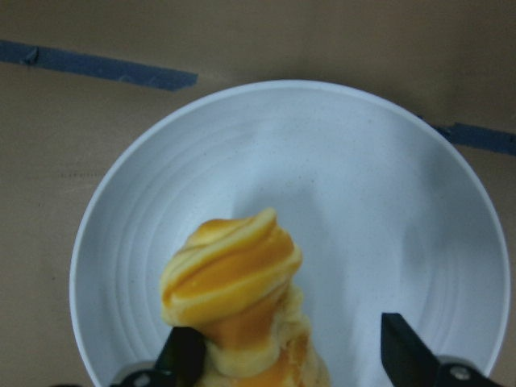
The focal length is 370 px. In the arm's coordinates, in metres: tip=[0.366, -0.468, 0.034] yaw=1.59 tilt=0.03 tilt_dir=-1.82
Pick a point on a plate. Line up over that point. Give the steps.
Plate: at (389, 215)
Spot straight below the gripper: (287, 328)
Error right in the picture ≈ 0.053 m
Error up in the picture ≈ 0.042 m
Picture right, in the arm's axes = (cos(yaw), sin(yaw)) = (cos(1.59), sin(1.59)) = (-0.019, 1.000)
Picture up, in the arm's axes = (-sin(yaw), cos(yaw)) = (-1.000, -0.019)
Move = error right × picture right + error up × picture up = 0.053 × (-0.019, 1.000) + 0.042 × (-1.000, -0.019) = (-0.043, 0.052) m
Target = tip + move = (0.366, -0.468) + (-0.043, 0.052) = (0.323, -0.416) m
Length of the move = √((-0.043)² + 0.052²) = 0.067 m
Lined up before the move (within 0.02 m)? 0.067 ≥ 0.02, so no
